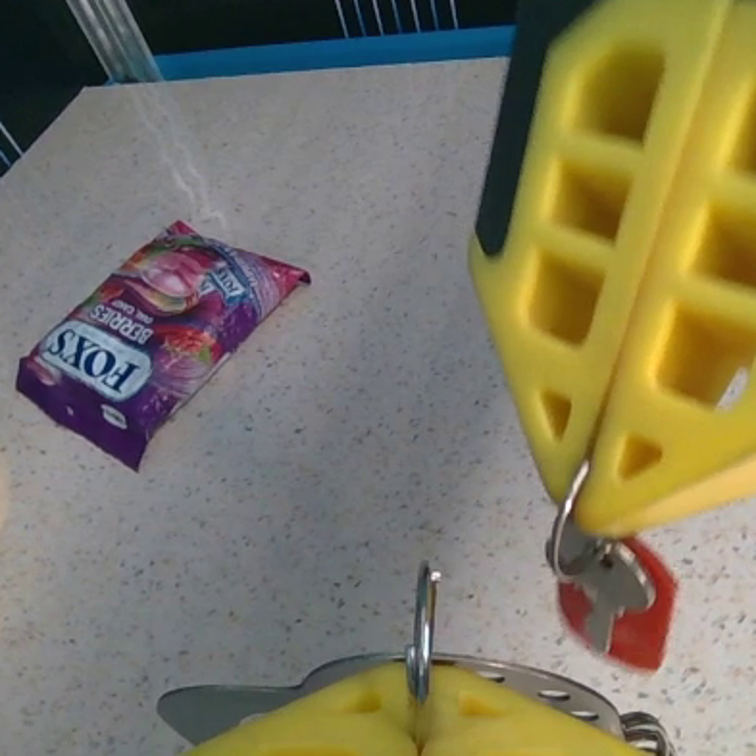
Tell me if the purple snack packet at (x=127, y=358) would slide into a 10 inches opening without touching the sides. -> Yes.
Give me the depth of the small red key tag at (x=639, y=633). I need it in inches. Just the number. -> 4.7
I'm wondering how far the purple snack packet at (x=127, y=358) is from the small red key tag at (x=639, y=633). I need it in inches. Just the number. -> 15.6
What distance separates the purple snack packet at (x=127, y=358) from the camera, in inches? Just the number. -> 17.6
